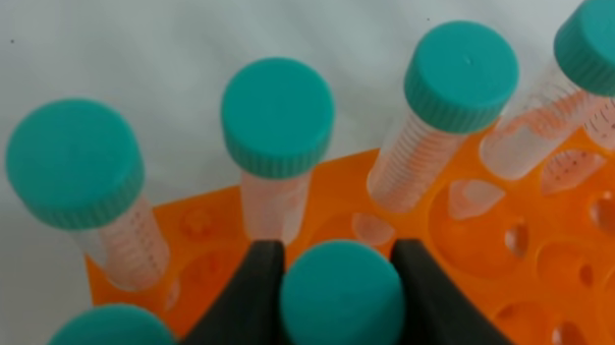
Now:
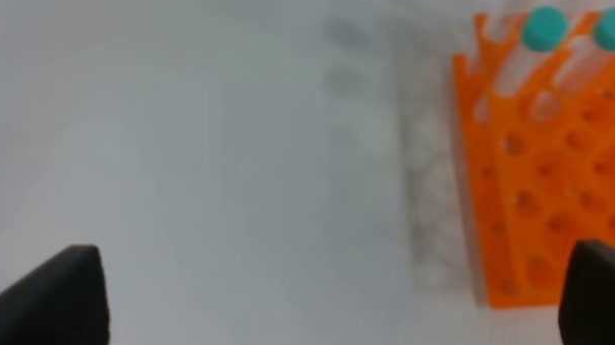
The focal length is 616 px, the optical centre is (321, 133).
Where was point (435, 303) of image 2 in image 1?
out of view
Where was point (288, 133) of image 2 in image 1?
out of view
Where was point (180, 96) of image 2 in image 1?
out of view
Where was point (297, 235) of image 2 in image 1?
out of view
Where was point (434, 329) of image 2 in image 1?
out of view
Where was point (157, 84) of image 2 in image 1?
out of view
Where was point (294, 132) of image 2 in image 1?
out of view
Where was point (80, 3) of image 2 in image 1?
out of view
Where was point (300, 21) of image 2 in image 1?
out of view
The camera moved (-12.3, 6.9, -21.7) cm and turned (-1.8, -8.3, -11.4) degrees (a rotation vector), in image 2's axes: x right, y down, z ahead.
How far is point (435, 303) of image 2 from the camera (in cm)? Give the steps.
Match in image 1: out of view, so can't triangulate
Depth by eye ≈ 34.7 cm
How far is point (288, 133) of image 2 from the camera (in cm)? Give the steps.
Match in image 1: out of view, so can't triangulate
Depth by eye ≈ 37.7 cm
